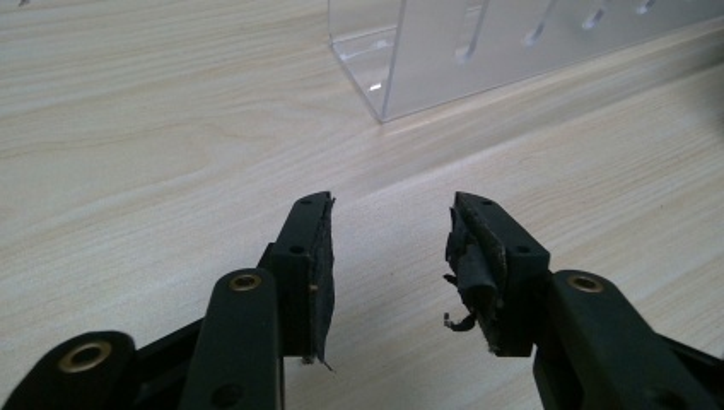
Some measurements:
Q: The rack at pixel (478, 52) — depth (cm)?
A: About 17.3 cm.
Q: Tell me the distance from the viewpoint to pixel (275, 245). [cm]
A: Somewhere near 7.9 cm.
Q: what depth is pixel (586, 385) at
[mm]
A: Somewhere near 55 mm.
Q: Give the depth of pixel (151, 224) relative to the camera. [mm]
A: Roughly 152 mm from the viewpoint.
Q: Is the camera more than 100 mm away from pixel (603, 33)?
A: Yes
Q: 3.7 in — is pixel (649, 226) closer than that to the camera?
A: No
